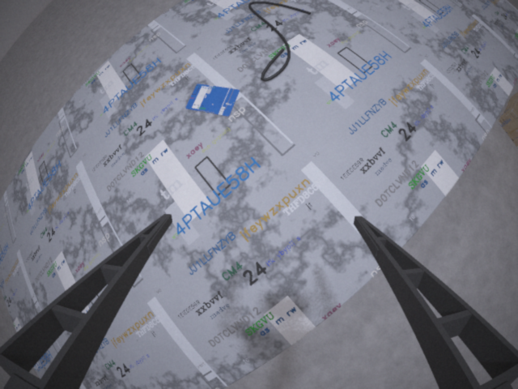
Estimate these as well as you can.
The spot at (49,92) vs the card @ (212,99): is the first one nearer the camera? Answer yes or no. No.
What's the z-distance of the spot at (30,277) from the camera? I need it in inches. Around 16.3 in.
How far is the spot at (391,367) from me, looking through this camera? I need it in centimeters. Around 82.7 cm.
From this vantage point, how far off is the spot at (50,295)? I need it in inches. Around 15.6 in.
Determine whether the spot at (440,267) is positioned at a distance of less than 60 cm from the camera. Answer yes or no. No.
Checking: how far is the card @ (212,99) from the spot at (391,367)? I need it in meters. Around 1.200 m.
